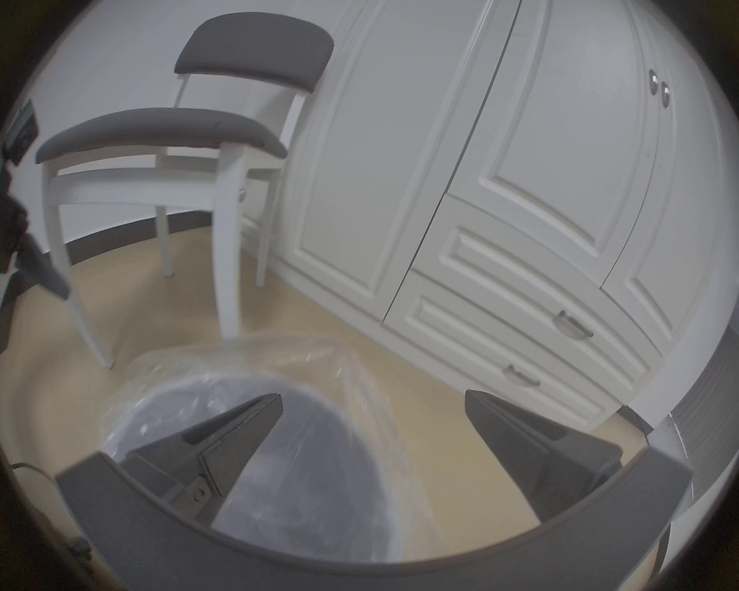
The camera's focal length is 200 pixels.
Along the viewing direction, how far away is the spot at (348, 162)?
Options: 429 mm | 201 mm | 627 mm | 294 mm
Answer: 429 mm
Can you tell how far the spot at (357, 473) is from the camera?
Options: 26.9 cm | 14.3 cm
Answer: 14.3 cm
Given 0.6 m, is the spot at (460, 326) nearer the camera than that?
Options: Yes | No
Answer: Yes
